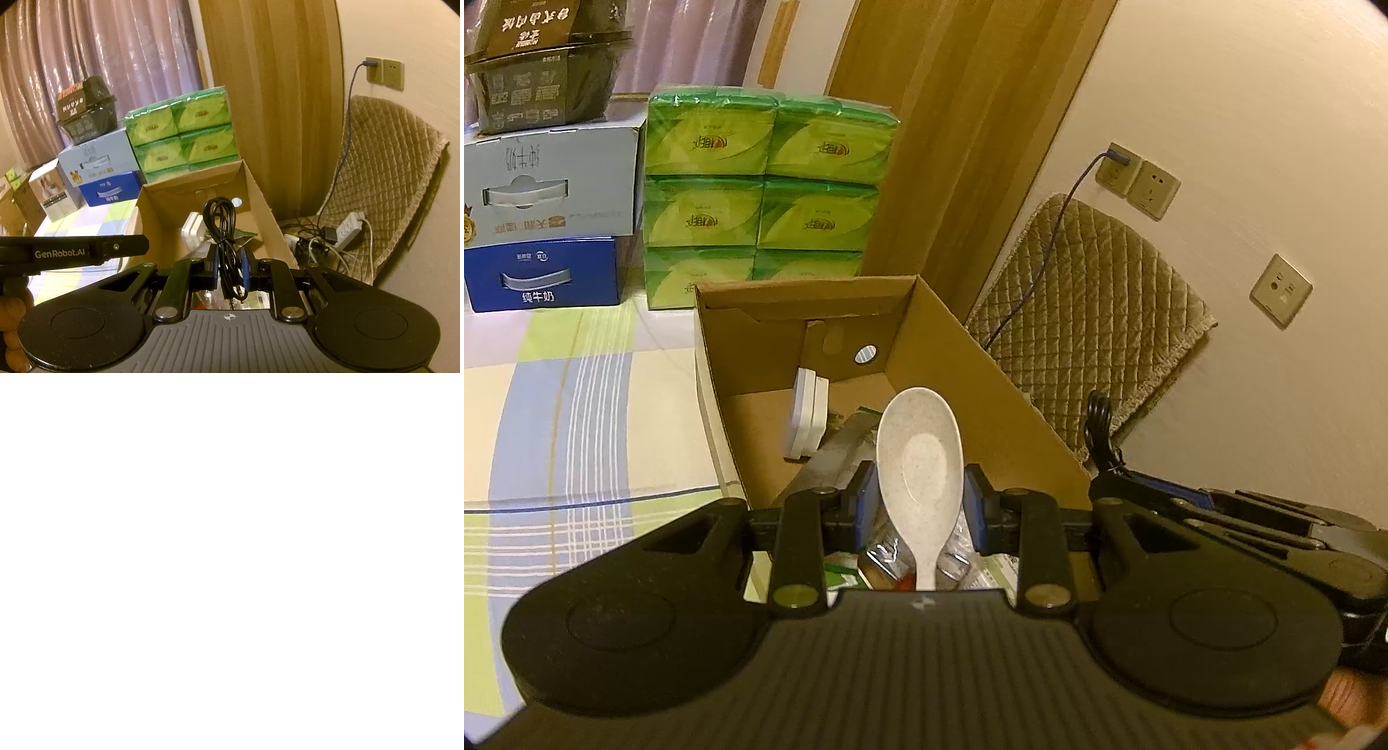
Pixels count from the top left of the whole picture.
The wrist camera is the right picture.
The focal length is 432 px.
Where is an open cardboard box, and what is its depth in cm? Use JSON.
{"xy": [972, 375], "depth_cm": 36.4}
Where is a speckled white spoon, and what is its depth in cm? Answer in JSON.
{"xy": [920, 462], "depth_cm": 15.9}
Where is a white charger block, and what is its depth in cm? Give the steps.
Position in the image: (809, 412)
Opposite edges: (803, 458), (814, 372)
Apparent span = √((814 − 803)² + (458 − 372)²) = 87 px
True span ≈ 7.3 cm
Depth = focal length × true span ÷ apparent span = 432 × 7.3 ÷ 87 = 36.2 cm
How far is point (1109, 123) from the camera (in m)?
0.691
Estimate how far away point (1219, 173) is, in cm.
54.0
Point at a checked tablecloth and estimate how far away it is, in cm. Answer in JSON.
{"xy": [580, 416], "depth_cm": 30.3}
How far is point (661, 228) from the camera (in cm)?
37.3
